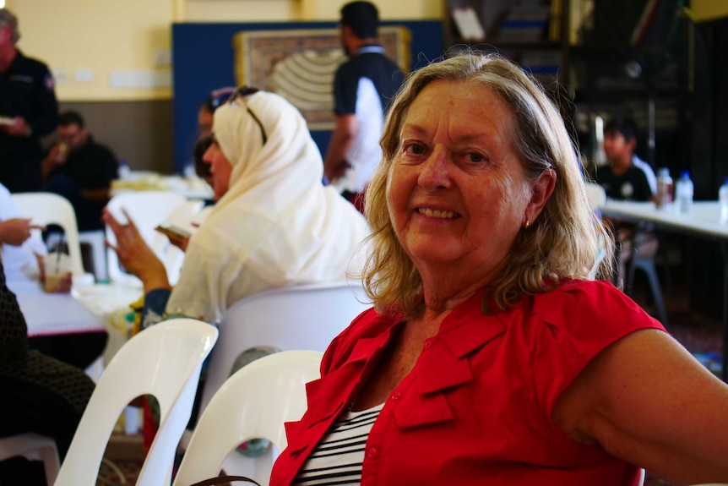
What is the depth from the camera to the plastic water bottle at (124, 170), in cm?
699.2
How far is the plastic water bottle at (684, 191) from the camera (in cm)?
491.0
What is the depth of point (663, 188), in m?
5.086
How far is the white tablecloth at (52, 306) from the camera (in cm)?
266.6
